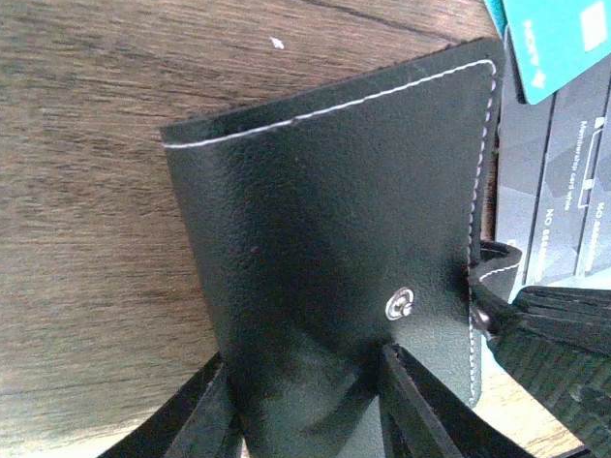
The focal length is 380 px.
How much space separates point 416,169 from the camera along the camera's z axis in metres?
0.081

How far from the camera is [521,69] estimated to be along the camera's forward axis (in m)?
0.100

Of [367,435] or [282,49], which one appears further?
[367,435]

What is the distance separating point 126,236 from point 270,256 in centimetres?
3.1

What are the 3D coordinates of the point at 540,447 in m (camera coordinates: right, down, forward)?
(0.117, 0.108, 0.184)

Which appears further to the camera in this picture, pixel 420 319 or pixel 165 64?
pixel 420 319

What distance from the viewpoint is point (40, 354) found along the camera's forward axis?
3.10 inches

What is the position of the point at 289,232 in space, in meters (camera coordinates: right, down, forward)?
(-0.003, 0.001, 0.072)

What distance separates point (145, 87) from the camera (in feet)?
0.234

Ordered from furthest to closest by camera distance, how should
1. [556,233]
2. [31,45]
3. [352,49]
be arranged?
[556,233]
[352,49]
[31,45]

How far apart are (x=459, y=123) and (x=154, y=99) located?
2.49 inches

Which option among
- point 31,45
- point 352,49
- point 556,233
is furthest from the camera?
point 556,233

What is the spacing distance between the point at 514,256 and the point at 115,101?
0.097 meters

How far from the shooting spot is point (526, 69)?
0.101 meters

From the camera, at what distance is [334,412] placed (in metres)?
0.092

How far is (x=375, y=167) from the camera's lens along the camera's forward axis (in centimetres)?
7.6

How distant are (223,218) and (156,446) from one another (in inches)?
1.43

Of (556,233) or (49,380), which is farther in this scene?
(556,233)

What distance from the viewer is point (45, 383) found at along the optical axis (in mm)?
81

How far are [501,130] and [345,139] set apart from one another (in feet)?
0.203

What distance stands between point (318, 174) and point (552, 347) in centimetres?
5.2

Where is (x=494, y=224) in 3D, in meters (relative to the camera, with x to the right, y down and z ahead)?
(0.060, -0.002, 0.119)

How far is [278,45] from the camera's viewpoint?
3.08 inches
